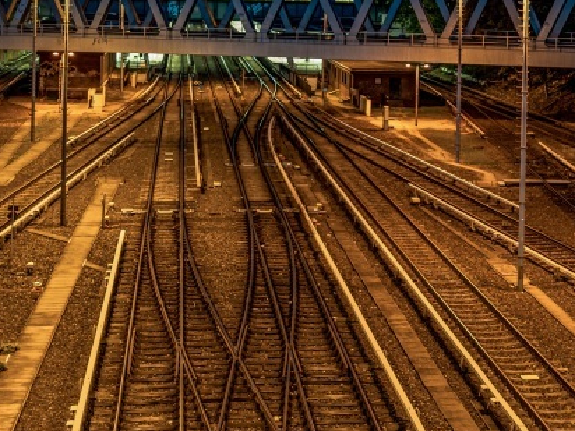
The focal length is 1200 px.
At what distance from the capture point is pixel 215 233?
36462 mm

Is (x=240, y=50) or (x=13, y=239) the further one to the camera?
(x=240, y=50)

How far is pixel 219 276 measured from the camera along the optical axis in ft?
102

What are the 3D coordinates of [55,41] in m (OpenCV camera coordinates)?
(-13.79, -10.37, 72.57)

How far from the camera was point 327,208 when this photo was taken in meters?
40.5

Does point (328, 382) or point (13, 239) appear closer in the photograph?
point (328, 382)

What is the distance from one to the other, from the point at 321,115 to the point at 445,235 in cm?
3440

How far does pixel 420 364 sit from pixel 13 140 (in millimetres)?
35730

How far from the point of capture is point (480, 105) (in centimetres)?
7357

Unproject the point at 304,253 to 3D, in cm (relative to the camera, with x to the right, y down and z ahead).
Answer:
(50, 106, 3382)

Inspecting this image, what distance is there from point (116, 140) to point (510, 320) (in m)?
33.0

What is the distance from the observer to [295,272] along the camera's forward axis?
30.9m

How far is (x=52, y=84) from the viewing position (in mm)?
74923

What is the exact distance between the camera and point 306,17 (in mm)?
68729

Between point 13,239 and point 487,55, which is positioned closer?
point 13,239

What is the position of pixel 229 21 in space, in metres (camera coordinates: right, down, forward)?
(-3.47, -11.72, 73.13)

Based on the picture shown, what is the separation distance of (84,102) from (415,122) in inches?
837

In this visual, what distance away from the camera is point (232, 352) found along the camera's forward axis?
78.7ft

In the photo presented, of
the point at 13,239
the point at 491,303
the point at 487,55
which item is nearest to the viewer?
the point at 491,303

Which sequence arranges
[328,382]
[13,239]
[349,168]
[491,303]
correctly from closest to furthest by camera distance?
[328,382] → [491,303] → [13,239] → [349,168]

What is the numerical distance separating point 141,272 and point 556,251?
11949 millimetres

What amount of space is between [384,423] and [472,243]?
1587cm

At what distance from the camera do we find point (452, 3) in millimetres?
79192
